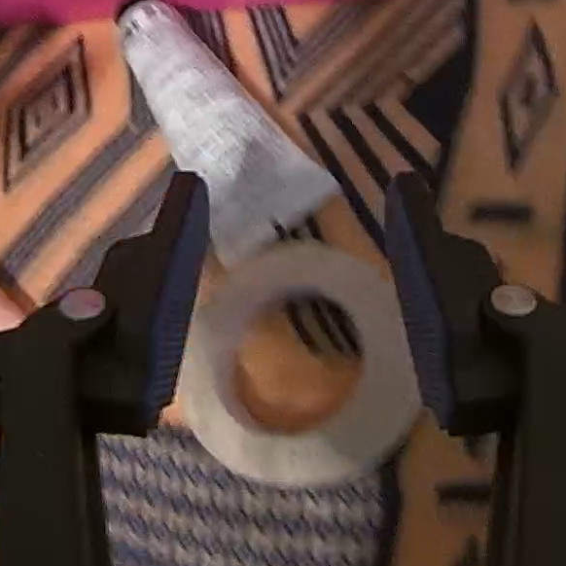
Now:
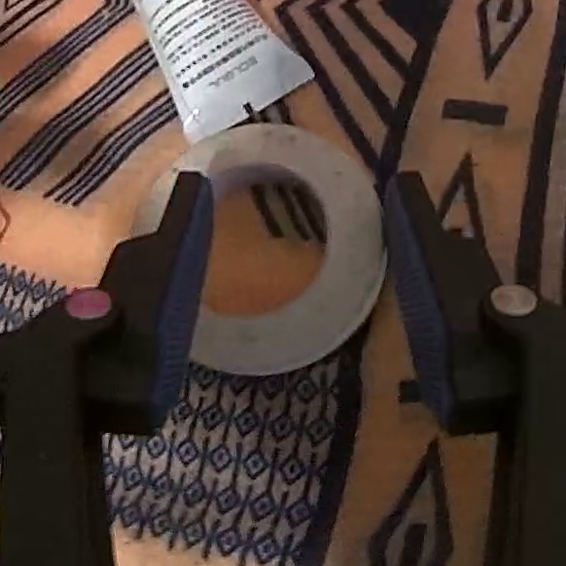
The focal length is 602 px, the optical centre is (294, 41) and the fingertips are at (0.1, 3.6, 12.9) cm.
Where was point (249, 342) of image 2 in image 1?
[291, 451]
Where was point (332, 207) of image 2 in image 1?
[365, 323]
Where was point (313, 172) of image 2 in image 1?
[345, 288]
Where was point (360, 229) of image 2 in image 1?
[393, 343]
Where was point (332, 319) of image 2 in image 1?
[371, 430]
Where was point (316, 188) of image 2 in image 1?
[349, 304]
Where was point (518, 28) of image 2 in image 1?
[542, 113]
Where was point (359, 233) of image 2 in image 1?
[393, 348]
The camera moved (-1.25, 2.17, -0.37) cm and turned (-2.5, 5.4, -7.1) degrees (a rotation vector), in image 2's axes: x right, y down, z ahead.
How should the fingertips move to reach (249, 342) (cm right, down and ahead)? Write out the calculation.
Same point in image 1: (291, 451)
Lens distortion: too large to triangulate
Depth by eye ≈ 11.4 cm
Right of the camera ≈ -0.9 cm
Down from the camera ≈ 6.3 cm
From the fingertips = (right, down, depth) − fingertips = (-0.9, 6.3, 11.4) − (0.1, 3.6, 12.9) = (-1.0, 2.7, -1.5) cm
Would closing now pinch that exact spot? no
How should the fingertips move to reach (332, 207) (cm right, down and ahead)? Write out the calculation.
Same point in image 1: (365, 323)
Lens distortion: too large to triangulate
Depth by eye ≈ 12.8 cm
Right of the camera = (x − centre x) × depth ÷ focal length = (332 − 294) × 12.8 ÷ 602 = 0.8 cm
Down from the camera = (y − centre y) × depth ÷ focal length = (207 − 41) × 12.8 ÷ 602 = 3.5 cm
From the fingertips = (right, down, depth) − fingertips = (0.8, 3.5, 12.8) − (0.1, 3.6, 12.9) = (0.7, -0.1, -0.1) cm
Would closing now pinch that exact spot? yes
